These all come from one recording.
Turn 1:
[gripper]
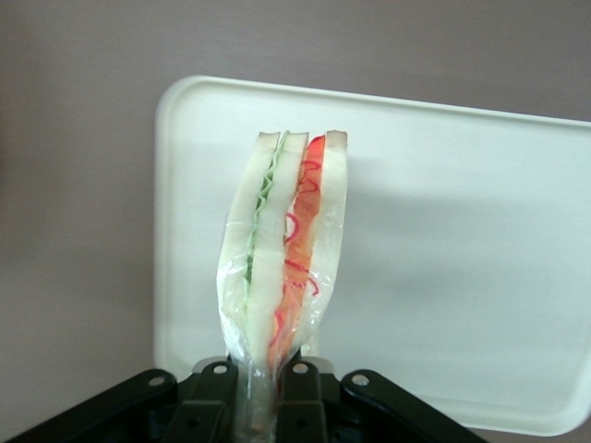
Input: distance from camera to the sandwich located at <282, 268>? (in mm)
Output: As far as I can tell, the sandwich located at <282, 268> is 134 mm from the camera.
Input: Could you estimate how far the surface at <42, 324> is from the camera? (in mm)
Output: The range from the camera to the surface at <42, 324> is 321 mm.
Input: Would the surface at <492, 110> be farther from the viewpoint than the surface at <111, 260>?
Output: nope
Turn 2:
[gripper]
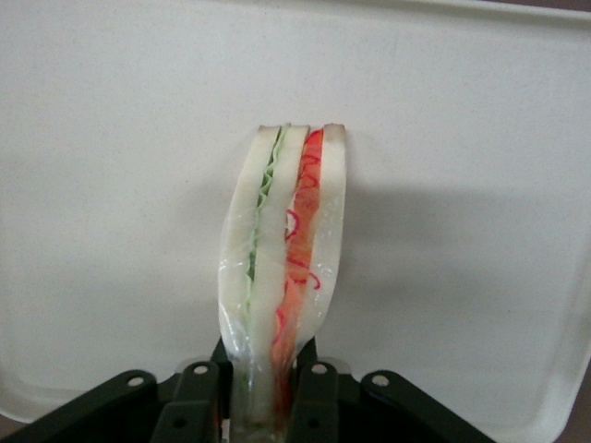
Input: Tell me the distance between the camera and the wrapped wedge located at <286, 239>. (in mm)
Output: Along the camera's viewing axis, the wrapped wedge located at <286, 239> is 140 mm out.
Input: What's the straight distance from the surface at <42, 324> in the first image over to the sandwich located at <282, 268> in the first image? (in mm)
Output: The distance from the surface at <42, 324> in the first image to the sandwich located at <282, 268> in the first image is 301 mm.
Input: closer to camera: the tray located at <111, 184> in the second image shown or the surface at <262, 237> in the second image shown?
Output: In the comparison between the tray located at <111, 184> in the second image shown and the surface at <262, 237> in the second image shown, the closer to the camera is the surface at <262, 237> in the second image shown.
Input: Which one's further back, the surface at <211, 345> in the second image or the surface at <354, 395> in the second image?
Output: Of the surface at <211, 345> in the second image and the surface at <354, 395> in the second image, the camera is farther from the surface at <211, 345> in the second image.
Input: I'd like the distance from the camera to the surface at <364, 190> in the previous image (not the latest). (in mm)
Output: Measured from the camera, the surface at <364, 190> in the previous image (not the latest) is 276 mm away.
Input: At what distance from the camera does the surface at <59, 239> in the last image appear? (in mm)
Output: The surface at <59, 239> in the last image lies at roughly 209 mm from the camera.
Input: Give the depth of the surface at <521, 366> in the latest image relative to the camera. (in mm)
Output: The distance between the lens and the surface at <521, 366> in the latest image is 231 mm.
